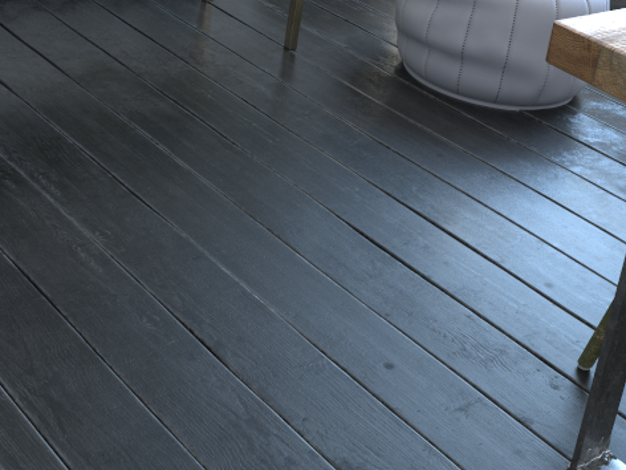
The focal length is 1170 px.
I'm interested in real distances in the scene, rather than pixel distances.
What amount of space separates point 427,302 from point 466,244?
27 centimetres

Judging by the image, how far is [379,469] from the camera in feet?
6.21

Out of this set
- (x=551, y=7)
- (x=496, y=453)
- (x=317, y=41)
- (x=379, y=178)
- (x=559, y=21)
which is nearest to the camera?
(x=559, y=21)

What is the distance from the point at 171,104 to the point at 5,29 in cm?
63

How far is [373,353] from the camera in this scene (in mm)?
2150

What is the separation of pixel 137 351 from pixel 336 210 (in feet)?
2.25

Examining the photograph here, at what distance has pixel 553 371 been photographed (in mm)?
2189

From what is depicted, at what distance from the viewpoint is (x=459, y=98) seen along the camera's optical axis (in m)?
3.25

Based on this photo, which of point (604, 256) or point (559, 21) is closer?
point (559, 21)

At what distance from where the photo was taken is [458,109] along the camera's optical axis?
3183mm

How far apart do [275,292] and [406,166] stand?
0.68m

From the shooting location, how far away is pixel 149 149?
2.71 m

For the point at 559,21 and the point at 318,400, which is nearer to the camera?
the point at 559,21

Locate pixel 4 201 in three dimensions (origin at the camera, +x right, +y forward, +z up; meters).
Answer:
(-0.63, 2.40, 0.07)

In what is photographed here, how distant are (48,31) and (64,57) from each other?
0.64 feet

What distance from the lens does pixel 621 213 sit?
277 centimetres

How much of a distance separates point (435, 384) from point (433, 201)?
676 mm

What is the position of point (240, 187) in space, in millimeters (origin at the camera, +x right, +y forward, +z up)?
(-160, 2612, 104)

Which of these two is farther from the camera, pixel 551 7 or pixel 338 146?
pixel 551 7

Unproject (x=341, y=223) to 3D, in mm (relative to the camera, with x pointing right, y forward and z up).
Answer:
(61, 2540, 26)

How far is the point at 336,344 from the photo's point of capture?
7.07 feet

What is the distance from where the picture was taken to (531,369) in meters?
2.18

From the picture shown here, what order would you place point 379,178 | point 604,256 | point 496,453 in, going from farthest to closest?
1. point 379,178
2. point 604,256
3. point 496,453
